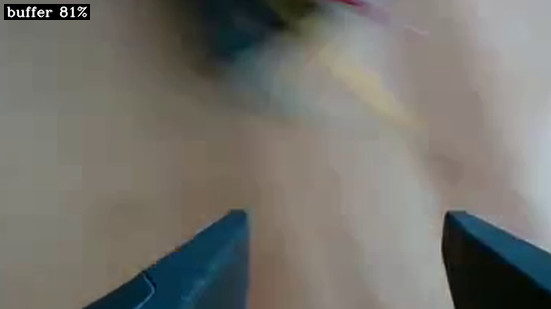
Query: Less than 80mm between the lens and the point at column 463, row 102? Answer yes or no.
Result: no
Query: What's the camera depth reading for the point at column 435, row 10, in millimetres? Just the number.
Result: 190
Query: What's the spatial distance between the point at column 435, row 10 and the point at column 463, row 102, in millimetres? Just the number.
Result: 38
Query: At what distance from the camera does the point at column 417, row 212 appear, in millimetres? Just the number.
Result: 176
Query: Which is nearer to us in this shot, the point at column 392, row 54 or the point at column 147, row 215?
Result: point at column 147, row 215
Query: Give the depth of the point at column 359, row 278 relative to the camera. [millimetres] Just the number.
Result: 166
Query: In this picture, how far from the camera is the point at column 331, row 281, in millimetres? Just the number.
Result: 163
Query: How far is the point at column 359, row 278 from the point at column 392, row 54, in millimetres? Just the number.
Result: 81
